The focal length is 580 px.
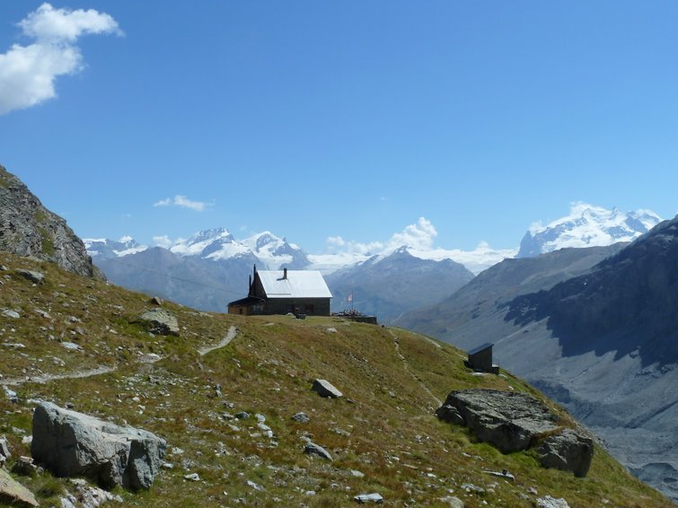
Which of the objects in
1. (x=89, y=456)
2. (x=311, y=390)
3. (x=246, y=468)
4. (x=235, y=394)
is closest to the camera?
(x=89, y=456)

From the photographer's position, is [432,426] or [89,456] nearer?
[89,456]

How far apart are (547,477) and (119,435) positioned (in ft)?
88.4

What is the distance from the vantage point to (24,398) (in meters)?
20.2

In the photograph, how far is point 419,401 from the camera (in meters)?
55.1

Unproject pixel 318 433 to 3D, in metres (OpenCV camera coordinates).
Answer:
(-0.96, 8.39, 26.86)

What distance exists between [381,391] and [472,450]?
17.6 m

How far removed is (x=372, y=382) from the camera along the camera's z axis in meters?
55.8

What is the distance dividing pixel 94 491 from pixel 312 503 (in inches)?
261

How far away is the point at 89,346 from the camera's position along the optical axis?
3162 cm

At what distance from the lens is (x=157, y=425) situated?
21.8 metres

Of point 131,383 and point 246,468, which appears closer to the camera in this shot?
point 246,468

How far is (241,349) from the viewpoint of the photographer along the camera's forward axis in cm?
4328

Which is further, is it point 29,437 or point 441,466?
point 441,466

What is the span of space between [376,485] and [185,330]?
26.7 m

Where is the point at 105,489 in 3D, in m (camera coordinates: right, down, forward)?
(-5.92, 5.99, 14.71)

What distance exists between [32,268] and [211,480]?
31.3 meters

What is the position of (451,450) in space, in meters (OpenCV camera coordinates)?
(6.63, 11.60, 34.00)

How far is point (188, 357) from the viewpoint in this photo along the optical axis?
3607cm

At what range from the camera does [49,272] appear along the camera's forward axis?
44.0 meters

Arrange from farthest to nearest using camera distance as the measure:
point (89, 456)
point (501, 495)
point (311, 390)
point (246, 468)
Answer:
point (311, 390), point (501, 495), point (246, 468), point (89, 456)

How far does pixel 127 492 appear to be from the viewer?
49.5 feet

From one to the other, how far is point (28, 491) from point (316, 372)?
34782 millimetres
